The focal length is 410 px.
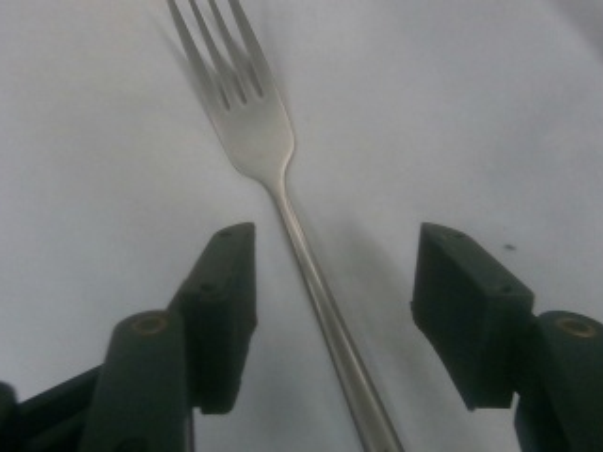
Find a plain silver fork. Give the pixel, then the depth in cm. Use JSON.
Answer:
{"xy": [264, 132], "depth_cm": 13.7}

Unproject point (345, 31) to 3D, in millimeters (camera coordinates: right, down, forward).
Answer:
(15, -65, 137)

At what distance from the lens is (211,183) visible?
0.451ft

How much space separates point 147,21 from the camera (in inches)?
5.47

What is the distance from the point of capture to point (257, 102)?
13.7 cm

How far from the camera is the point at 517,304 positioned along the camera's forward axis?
7.0cm

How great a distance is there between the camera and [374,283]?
5.32 inches

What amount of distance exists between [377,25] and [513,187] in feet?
0.229

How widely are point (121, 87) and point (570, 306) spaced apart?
0.544 ft

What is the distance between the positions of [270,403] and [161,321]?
81 mm

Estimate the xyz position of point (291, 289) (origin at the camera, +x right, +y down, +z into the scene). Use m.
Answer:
(-0.003, 0.021, 0.136)

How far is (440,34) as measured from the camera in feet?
0.445

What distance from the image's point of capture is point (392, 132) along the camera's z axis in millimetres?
136

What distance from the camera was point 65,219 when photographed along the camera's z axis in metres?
0.139

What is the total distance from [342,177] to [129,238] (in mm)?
74

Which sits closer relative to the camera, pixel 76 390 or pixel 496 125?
pixel 76 390
